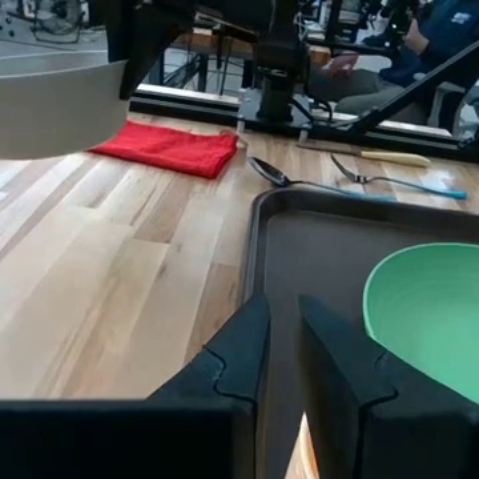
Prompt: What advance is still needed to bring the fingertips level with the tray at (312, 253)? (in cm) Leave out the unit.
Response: 32.4

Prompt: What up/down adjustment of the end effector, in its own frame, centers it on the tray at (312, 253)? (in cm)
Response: down: 10.8

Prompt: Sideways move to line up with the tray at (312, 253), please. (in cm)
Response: right: 5.5

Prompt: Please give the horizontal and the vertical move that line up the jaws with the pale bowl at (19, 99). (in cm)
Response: left: 16.5, then up: 4.9

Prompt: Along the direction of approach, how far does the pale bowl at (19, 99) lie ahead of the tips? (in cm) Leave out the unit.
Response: 20.7

